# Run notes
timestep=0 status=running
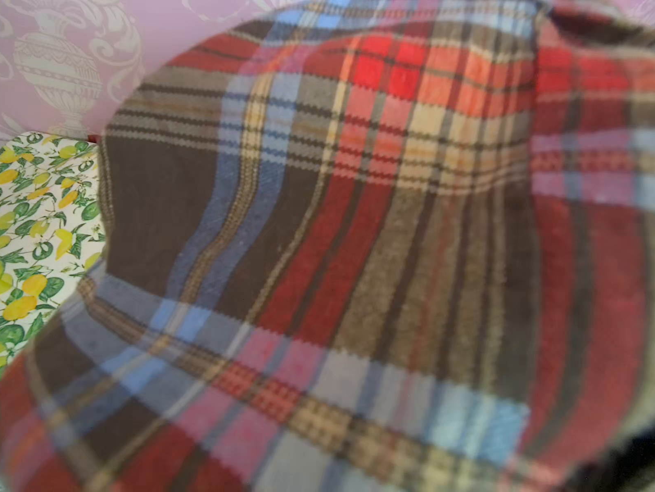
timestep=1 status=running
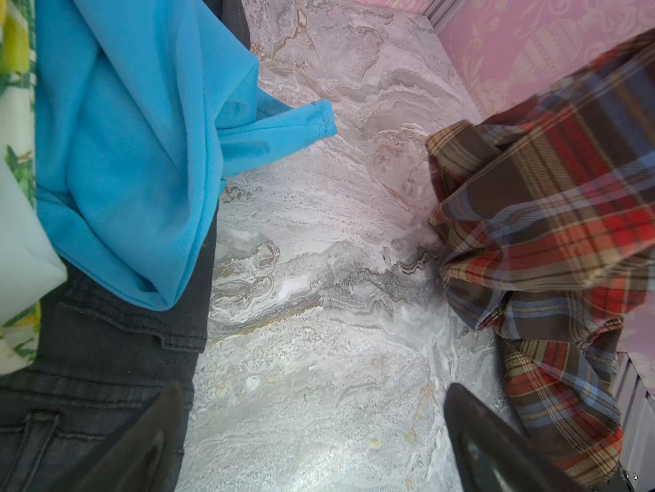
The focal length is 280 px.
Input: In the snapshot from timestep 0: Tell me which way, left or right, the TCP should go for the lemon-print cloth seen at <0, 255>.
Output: Left
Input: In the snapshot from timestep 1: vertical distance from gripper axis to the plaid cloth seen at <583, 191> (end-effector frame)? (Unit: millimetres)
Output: 31 mm up
